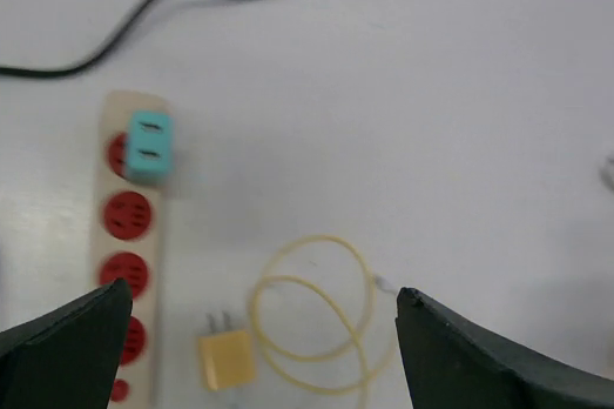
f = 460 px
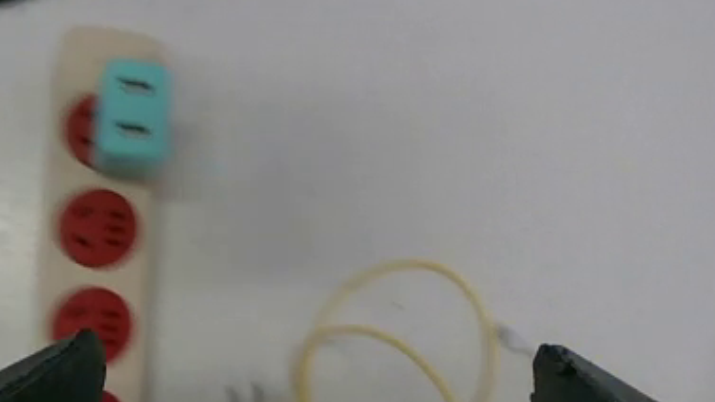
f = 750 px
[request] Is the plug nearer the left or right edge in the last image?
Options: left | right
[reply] left
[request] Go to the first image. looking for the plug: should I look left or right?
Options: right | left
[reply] left
